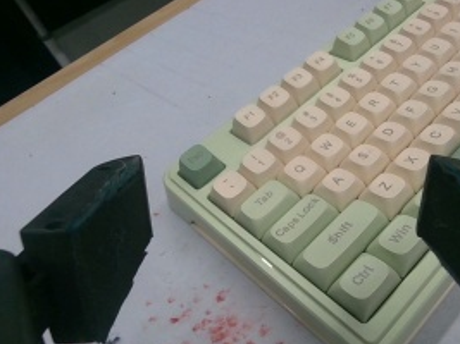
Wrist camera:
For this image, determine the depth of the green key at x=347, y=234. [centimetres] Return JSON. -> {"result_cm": 15.0}
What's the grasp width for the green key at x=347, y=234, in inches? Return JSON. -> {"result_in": 0.6}
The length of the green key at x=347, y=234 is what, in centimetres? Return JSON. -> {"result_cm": 4.0}
